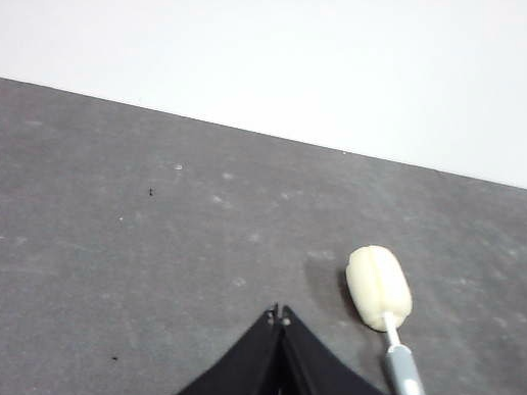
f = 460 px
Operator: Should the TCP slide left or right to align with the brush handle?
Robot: right
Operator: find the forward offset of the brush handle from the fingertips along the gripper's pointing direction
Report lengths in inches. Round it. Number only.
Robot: 7
